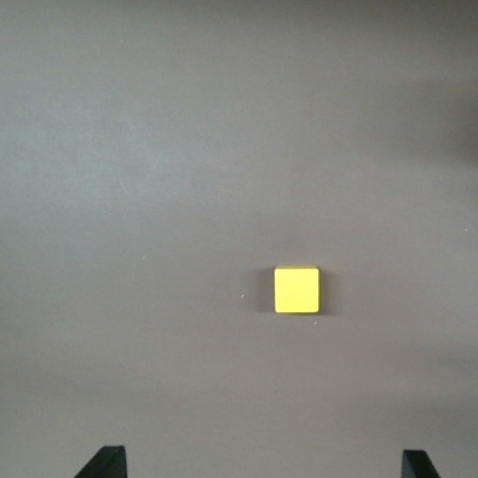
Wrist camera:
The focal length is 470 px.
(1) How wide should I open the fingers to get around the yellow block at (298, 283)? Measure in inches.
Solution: About 1.9 inches.
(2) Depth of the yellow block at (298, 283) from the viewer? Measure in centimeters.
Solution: About 53.0 centimeters.
